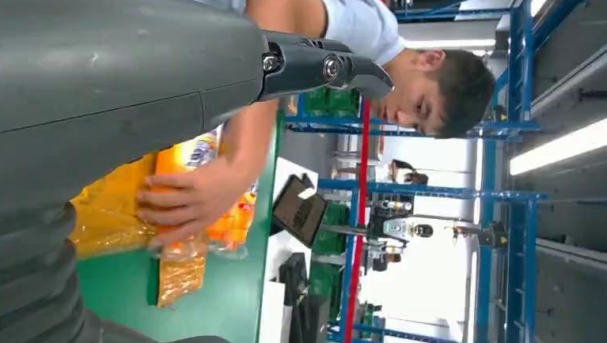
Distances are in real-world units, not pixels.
Prompt: How far is it from point (210, 242) over to point (177, 181)? Answer in a sentence.
Response: The actual distance between point (210, 242) and point (177, 181) is close to 16.5 centimeters.

Prompt: Tell me which of point (142, 191) and point (210, 242) sits nearer to the lens. Answer in a sentence.
Response: Of point (142, 191) and point (210, 242), the lower depth value goes to point (142, 191).

Prompt: please estimate depth for point (166, 199)
Answer in a sentence.
Response: The distance from the camera to point (166, 199) is 41.8 centimeters.

Prompt: How far off is point (153, 199) from whoever took this picture? Answer in a sentence.
Response: From the viewpoint of this photo, point (153, 199) is 41.9 centimeters away.

Prompt: What's the camera depth reading for point (177, 181)? Answer in a sentence.
Response: The estimated depth of point (177, 181) from the camera is 41.6 centimeters.

Prompt: If you measured straight from point (142, 191) to point (162, 212) with a ruler, what would you get? Answer in a sentence.
Response: Between point (142, 191) and point (162, 212), the distance is 3.7 centimeters.

Prompt: Camera distance of point (162, 212)? Answer in a sentence.
Response: The z-distance from the camera to point (162, 212) is 43.0 centimeters.

Prompt: How much distance separates the camera from point (164, 212)? Answer in a sentence.
Response: Seen from the camera, point (164, 212) lies at a depth of 43.0 centimeters.

